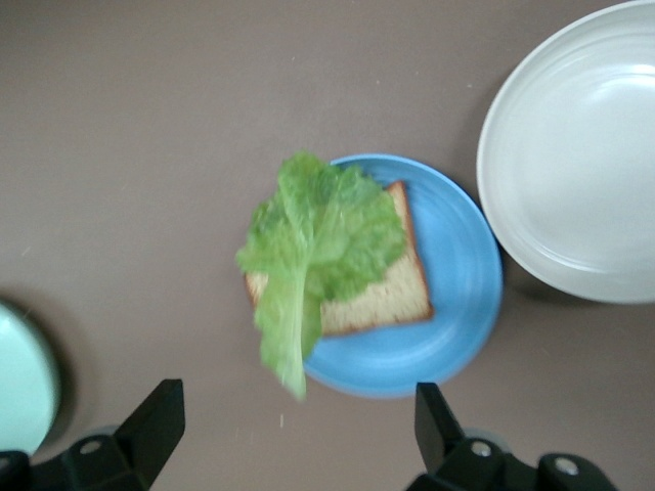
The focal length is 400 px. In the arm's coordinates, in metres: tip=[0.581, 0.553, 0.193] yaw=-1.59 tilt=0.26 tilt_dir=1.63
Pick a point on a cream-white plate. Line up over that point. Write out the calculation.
Cream-white plate: at (567, 147)
Spot straight below the gripper: (365, 295)
Error right in the picture ≈ 0.145 m
Error up in the picture ≈ 0.113 m
Picture right, in the arm's axes = (cos(yaw), sin(yaw)) = (cos(-1.59), sin(-1.59)) = (-0.019, -1.000)
Picture up, in the arm's axes = (-sin(yaw), cos(yaw)) = (1.000, -0.019)
Move = error right × picture right + error up × picture up = 0.145 × (-0.019, -1.000) + 0.113 × (1.000, -0.019) = (0.110, -0.147) m
New position = tip + move = (0.581, 0.553) + (0.110, -0.147) = (0.691, 0.406) m
Length of the move = √(0.110² + (-0.147)²) = 0.184 m
Lined up before the move (within 0.02 m)? 0.184 ≥ 0.02, so no
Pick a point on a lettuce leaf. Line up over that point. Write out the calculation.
Lettuce leaf: at (325, 237)
Spot straight below the gripper: (365, 295)
Error right in the picture ≈ -0.027 m
Error up in the picture ≈ 0.047 m
Picture right, in the arm's axes = (cos(yaw), sin(yaw)) = (cos(-1.59), sin(-1.59)) = (-0.019, -1.000)
Picture up, in the arm's axes = (-sin(yaw), cos(yaw)) = (1.000, -0.019)
Move = error right × picture right + error up × picture up = -0.027 × (-0.019, -1.000) + 0.047 × (1.000, -0.019) = (0.048, 0.026) m
New position = tip + move = (0.581, 0.553) + (0.048, 0.026) = (0.629, 0.579) m
Length of the move = √(0.048² + 0.026²) = 0.055 m
Lined up before the move (within 0.02 m)? 0.055 ≥ 0.02, so no
